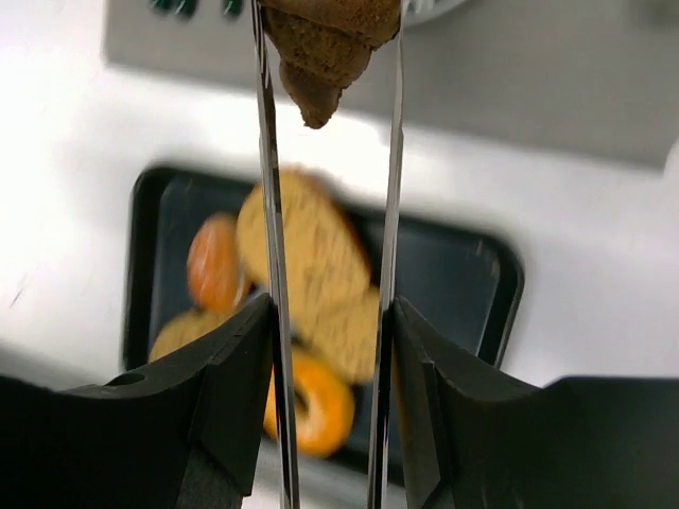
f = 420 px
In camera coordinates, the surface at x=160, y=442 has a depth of 6 centimetres.
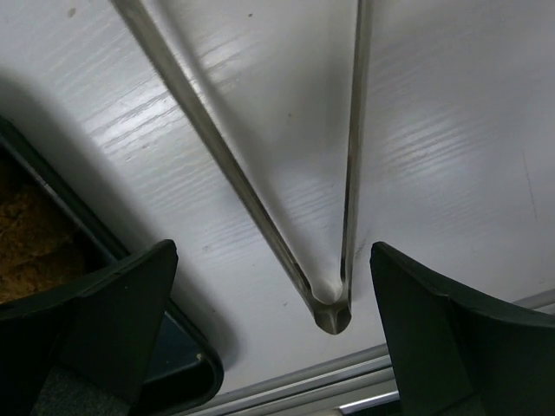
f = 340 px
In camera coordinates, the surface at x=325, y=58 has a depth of 15 centimetres.
